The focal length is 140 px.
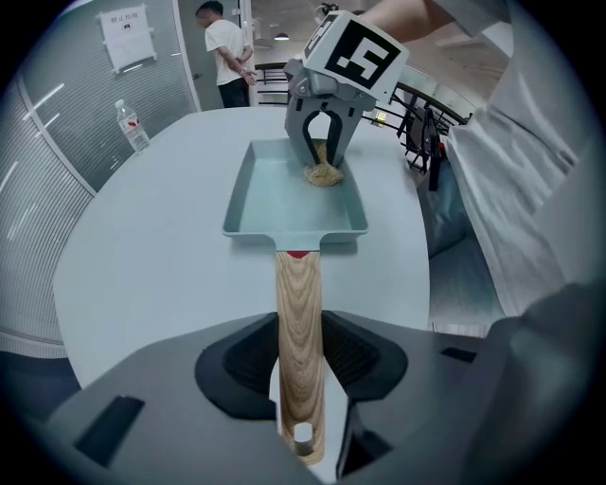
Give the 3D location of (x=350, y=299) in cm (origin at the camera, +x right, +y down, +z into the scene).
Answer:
(5.6, 6.3, 14.7)

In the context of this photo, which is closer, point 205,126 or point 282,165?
point 282,165

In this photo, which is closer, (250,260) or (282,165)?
(250,260)

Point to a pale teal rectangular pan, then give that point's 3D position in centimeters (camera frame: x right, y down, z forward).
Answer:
(285, 189), at (-2.3, -8.2, 21.3)

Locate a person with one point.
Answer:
(227, 53)

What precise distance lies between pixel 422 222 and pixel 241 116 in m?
0.59

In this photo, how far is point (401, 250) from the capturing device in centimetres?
17.9

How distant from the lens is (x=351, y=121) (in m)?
0.15

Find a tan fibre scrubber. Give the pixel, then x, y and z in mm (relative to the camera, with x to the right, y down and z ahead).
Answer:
(322, 173), at (35, -108, 208)

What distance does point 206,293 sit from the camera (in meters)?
0.14

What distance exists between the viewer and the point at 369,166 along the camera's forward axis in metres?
0.26

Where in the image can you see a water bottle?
[133,126]

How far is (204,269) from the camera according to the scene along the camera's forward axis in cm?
15.3

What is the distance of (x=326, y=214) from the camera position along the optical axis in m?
0.20

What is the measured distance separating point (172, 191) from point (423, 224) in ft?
1.52

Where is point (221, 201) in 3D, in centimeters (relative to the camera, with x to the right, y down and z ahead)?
(-12.2, -6.4, 20.0)

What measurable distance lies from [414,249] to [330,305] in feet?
0.51

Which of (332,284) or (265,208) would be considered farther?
(265,208)

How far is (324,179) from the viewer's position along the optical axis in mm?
210

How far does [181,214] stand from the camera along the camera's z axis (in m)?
0.19

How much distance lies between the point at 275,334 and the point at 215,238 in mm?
144
